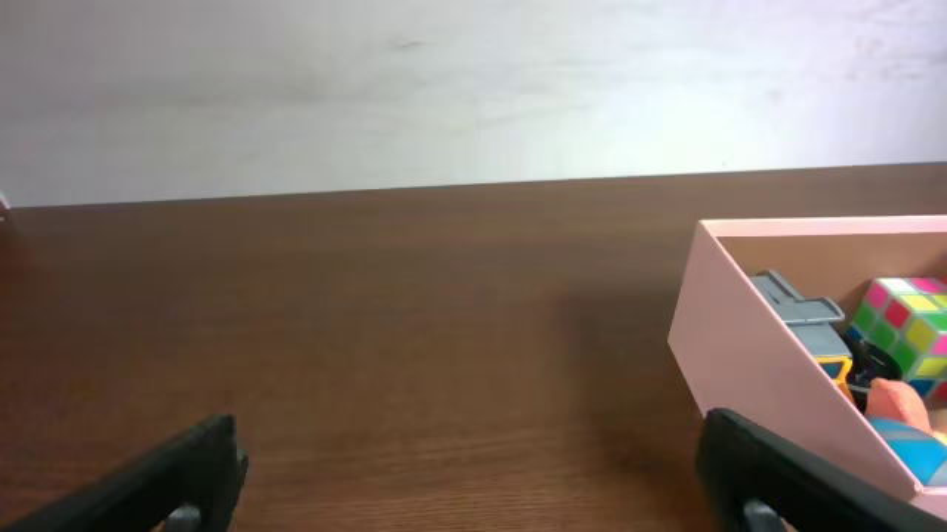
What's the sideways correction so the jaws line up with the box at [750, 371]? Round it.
Right by 14 centimeters.
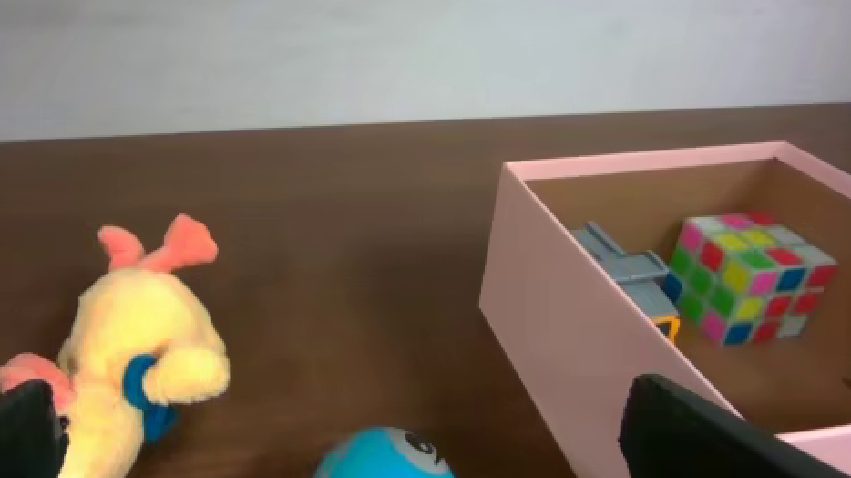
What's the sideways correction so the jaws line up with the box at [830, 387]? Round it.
Right by 27 centimeters.
